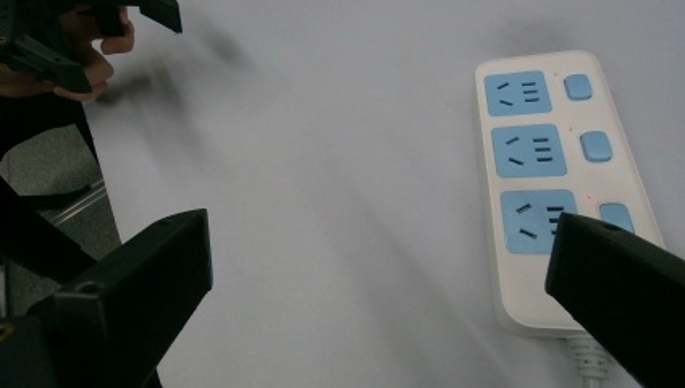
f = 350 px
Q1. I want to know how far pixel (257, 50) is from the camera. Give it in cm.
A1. 34.4 cm

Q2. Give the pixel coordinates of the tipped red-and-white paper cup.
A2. can't see any tipped red-and-white paper cup

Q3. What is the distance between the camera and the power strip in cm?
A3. 18.1 cm

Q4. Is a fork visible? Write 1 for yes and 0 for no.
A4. 0

